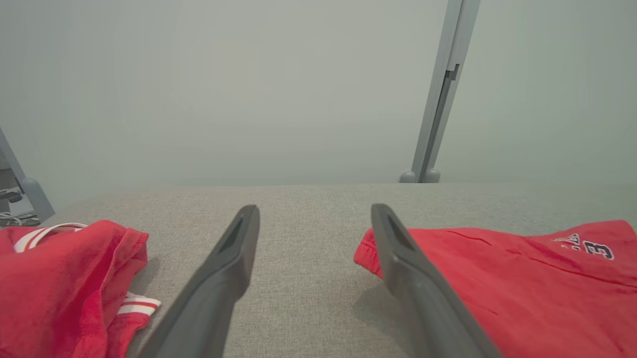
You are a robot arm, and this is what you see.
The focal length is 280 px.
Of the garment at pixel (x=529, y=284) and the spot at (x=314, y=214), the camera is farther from the spot at (x=314, y=214).
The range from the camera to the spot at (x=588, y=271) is 187 millimetres.
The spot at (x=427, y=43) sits 602 millimetres from the camera.
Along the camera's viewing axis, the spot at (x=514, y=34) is 606 millimetres out.
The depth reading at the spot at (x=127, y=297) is 231 millimetres.
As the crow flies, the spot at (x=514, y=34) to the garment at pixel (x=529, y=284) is 640 millimetres.
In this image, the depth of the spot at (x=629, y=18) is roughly 592 millimetres.
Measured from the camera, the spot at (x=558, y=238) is 263 millimetres away.
